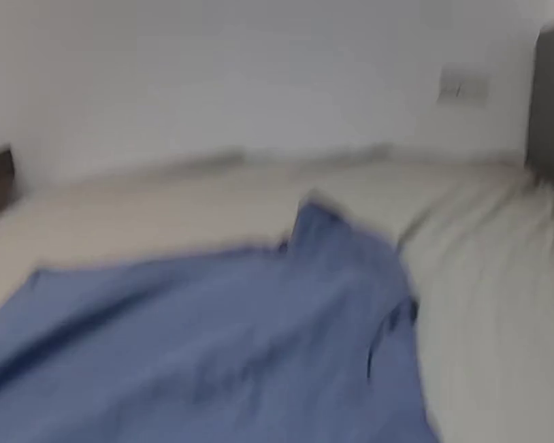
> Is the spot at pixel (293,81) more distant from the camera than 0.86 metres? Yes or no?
Yes
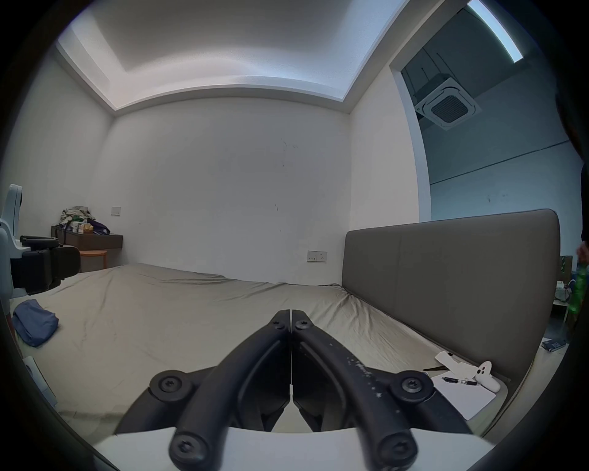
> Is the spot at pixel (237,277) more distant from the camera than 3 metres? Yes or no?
No
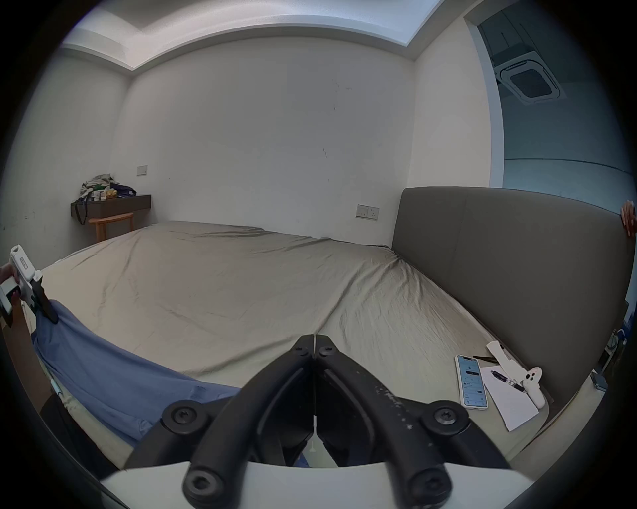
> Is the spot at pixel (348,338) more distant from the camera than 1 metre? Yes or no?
No
